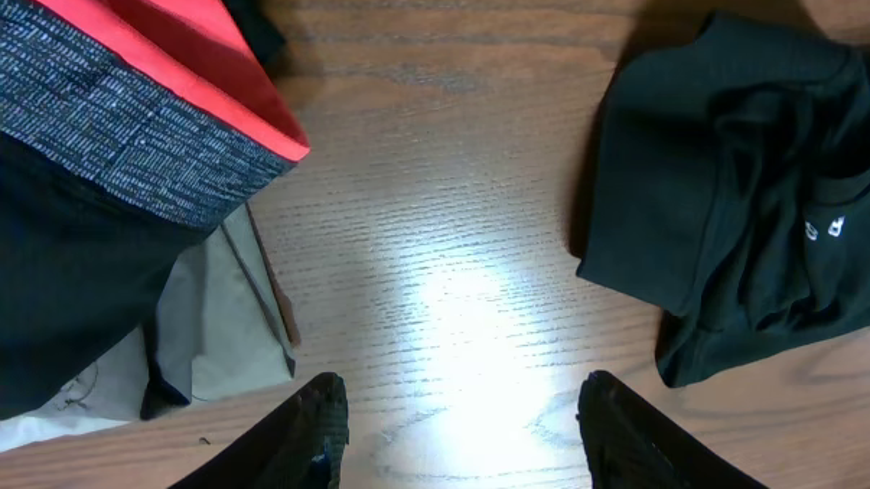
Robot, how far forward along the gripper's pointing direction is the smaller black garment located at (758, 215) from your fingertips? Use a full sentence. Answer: Measured along the approach axis, the fingertips are short of the smaller black garment located at (758, 215) by 14.5cm.
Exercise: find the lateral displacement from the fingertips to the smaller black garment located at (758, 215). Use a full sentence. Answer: The left-right offset of the smaller black garment located at (758, 215) with respect to the end effector is 14.9cm right.
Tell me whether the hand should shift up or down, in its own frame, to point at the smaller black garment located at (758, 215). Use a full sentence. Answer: In the end effector's frame, pointing straight at the smaller black garment located at (758, 215) requires the gripper to move down.
